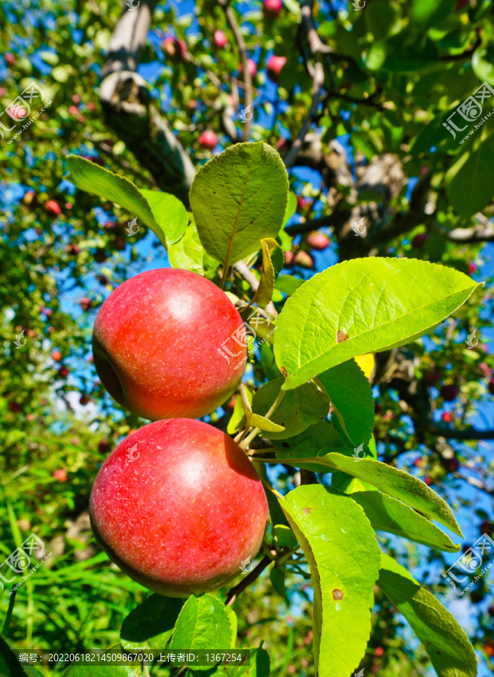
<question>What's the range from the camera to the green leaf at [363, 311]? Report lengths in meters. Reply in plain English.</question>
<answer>Its depth is about 0.215 m.</answer>
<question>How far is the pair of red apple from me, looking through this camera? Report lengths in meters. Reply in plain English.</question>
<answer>It's 0.228 m away.</answer>
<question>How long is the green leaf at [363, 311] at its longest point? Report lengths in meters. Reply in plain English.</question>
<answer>Best guess, 0.084 m.</answer>
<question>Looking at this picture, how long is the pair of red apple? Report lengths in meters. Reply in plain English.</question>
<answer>It measures roughly 0.152 m.</answer>
